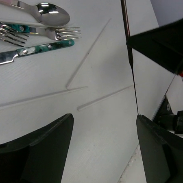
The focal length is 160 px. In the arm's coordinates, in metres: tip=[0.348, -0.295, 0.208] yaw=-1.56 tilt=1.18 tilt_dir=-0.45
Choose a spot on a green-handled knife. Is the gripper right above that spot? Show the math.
Green-handled knife: pixel (27, 53)
Going straight down, the gripper lands at: (31, 115)
Offset right in the picture: about -0.015 m
Offset up in the picture: about 0.105 m
Picture right, in the arm's axes = (cos(yaw), sin(yaw)) = (cos(-1.56), sin(-1.56)) = (0.011, -1.000)
Picture up, in the arm's axes = (-sin(yaw), cos(yaw)) = (1.000, 0.011)
Move = offset right * picture right + offset up * picture up = -0.015 * (0.011, -1.000) + 0.105 * (1.000, 0.011) = (0.105, 0.016) m
Target = tip + move = (0.348, -0.295) + (0.105, 0.016) = (0.453, -0.279) m
Length of the move = sqrt(0.105^2 + 0.016^2) = 0.106 m
Lined up (within 0.02 m)? 0.106 >= 0.02, so no
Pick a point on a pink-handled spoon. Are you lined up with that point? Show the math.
Pink-handled spoon: pixel (49, 13)
Going straight down, the gripper lands at: (31, 115)
Offset right in the picture: about 0.010 m
Offset up in the picture: about 0.179 m
Picture right, in the arm's axes = (cos(yaw), sin(yaw)) = (cos(-1.56), sin(-1.56)) = (0.011, -1.000)
Picture up, in the arm's axes = (-sin(yaw), cos(yaw)) = (1.000, 0.011)
Move = offset right * picture right + offset up * picture up = 0.010 * (0.011, -1.000) + 0.179 * (1.000, 0.011) = (0.179, -0.008) m
Target = tip + move = (0.348, -0.295) + (0.179, -0.008) = (0.527, -0.303) m
Length of the move = sqrt(0.179^2 + (-0.008)^2) = 0.179 m
Lined up (within 0.02 m)? 0.179 >= 0.02, so no
